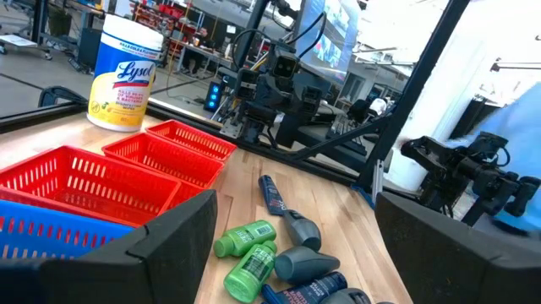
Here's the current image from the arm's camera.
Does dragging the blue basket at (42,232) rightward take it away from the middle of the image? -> No.
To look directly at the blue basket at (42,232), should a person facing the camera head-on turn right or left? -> Right.
